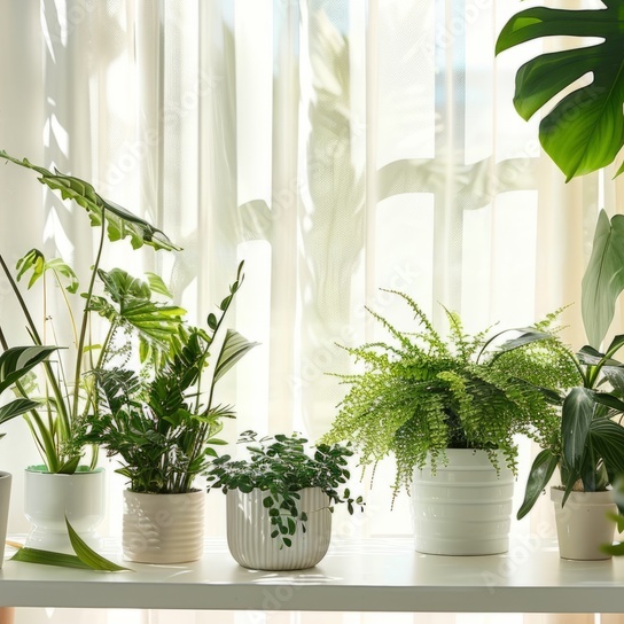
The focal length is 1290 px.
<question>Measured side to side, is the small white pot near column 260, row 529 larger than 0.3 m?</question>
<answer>Nope</answer>
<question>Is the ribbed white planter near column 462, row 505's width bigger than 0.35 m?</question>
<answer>Nope</answer>
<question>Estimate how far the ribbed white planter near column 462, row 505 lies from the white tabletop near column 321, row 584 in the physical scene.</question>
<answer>0.25 m</answer>
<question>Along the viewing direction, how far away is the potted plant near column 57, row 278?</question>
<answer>1.99 m</answer>
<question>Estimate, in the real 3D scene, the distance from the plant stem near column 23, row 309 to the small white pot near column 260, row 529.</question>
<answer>0.48 m</answer>
